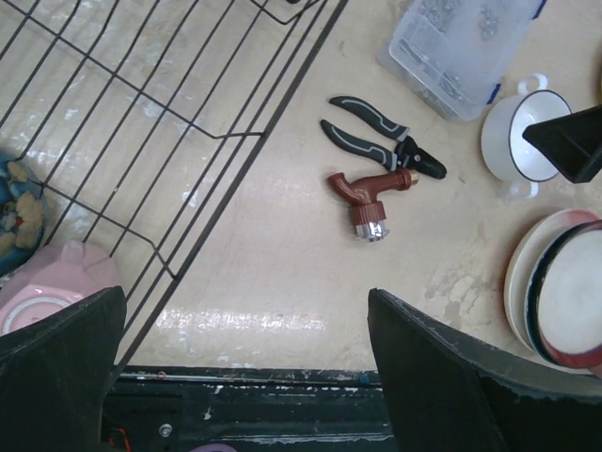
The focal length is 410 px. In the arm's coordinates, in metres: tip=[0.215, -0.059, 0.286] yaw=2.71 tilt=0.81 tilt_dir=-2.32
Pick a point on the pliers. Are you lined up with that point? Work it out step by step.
Pliers: pixel (407, 155)
Where the gripper would land if it went straight down: (170, 229)
Error right in the image ~ 0.273 m
Error up in the image ~ 0.083 m
Image right, in the arm's axes = (cos(yaw), sin(yaw)) = (cos(2.71), sin(2.71)) = (-0.908, 0.418)
Image up, in the arm's axes = (-sin(yaw), cos(yaw)) = (-0.418, -0.908)
Move = error right * image right + error up * image up = 0.273 * (-0.908, 0.418) + 0.083 * (-0.418, -0.908) = (-0.283, 0.039) m
Target = tip + move = (0.215, -0.059) + (-0.283, 0.039) = (-0.068, -0.020) m
Length of the move = sqrt((-0.283)**2 + 0.039**2) = 0.286 m
Lined up (within 0.02 m)? 0.286 >= 0.02, so no
